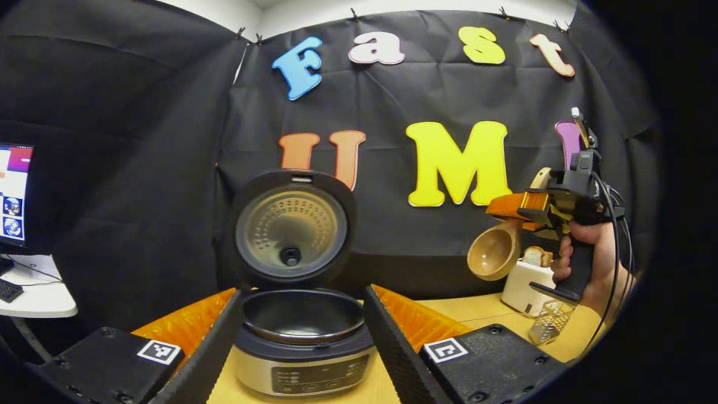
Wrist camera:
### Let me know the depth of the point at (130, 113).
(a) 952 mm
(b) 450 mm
b

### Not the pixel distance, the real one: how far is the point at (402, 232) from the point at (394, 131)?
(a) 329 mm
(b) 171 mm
a

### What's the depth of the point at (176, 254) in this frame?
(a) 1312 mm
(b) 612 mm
b

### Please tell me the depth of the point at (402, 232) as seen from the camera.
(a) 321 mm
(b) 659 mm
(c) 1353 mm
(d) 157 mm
b

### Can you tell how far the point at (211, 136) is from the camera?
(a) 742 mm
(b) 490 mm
a

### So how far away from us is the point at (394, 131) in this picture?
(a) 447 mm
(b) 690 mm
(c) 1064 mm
b

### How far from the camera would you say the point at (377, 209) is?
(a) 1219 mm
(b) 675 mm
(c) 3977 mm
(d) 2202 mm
b

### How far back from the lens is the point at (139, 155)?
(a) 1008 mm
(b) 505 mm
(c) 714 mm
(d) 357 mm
b

